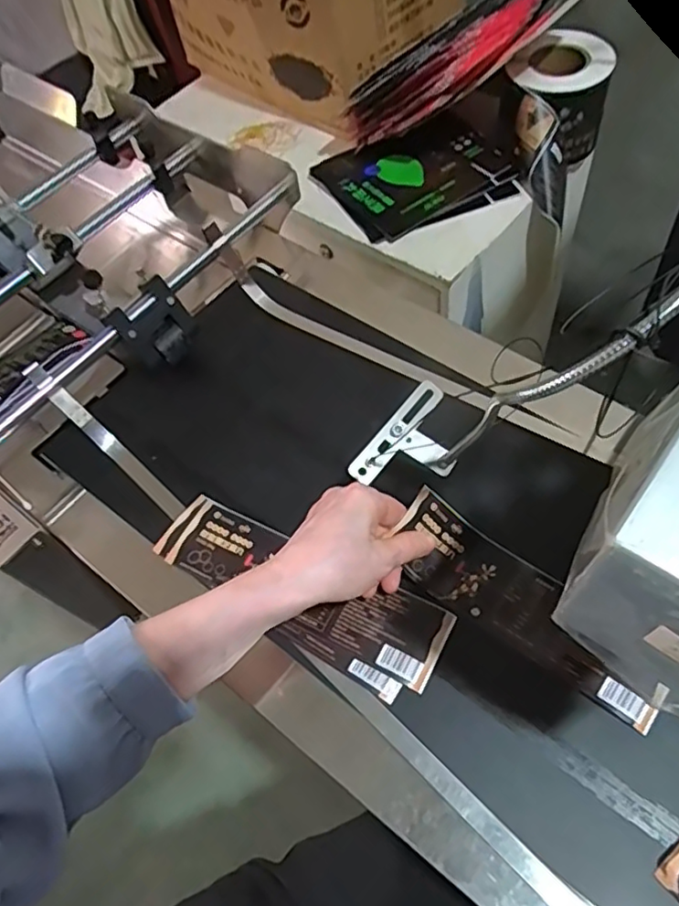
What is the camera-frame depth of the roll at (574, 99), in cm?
87.6
